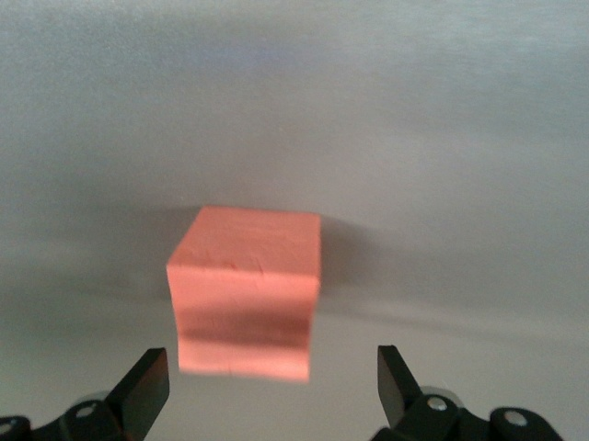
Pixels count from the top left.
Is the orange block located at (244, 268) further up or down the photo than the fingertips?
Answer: Up.
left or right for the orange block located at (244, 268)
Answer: Left.
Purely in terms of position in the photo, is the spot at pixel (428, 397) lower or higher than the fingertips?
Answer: Lower.
